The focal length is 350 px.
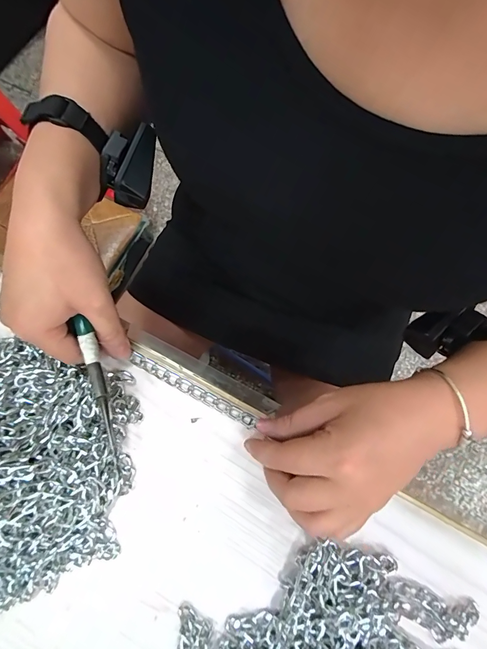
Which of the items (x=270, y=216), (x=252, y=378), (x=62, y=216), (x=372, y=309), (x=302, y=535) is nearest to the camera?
(x=62, y=216)

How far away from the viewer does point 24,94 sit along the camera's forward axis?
1.40 meters

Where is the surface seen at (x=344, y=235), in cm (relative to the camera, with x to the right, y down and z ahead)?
(13.8, -12.1, 47.2)

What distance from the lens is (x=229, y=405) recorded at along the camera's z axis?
299 millimetres

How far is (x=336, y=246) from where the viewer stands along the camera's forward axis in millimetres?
479

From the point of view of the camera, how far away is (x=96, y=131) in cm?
28.5

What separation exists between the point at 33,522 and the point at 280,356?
340 mm

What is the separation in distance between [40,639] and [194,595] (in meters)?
0.12

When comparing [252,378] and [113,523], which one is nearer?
[113,523]

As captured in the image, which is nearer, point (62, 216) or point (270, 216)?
point (62, 216)

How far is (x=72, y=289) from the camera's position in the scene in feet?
0.81

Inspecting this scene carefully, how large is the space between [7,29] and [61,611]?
1.80 meters

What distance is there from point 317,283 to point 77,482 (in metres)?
0.37

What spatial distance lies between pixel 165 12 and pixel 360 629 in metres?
0.43

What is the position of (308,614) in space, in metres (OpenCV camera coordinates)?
(0.047, 0.208, 0.249)

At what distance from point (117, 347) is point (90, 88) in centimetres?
20.8

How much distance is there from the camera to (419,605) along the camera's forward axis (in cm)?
26.0

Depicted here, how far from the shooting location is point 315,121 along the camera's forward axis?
0.45 meters

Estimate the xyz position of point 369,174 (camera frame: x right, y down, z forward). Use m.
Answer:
(0.162, -0.193, 0.446)

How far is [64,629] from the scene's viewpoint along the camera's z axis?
0.858ft

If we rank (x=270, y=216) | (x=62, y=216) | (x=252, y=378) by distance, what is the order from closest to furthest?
(x=62, y=216)
(x=270, y=216)
(x=252, y=378)

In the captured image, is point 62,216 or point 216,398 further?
point 216,398

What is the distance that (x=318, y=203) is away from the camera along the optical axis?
1.573 feet
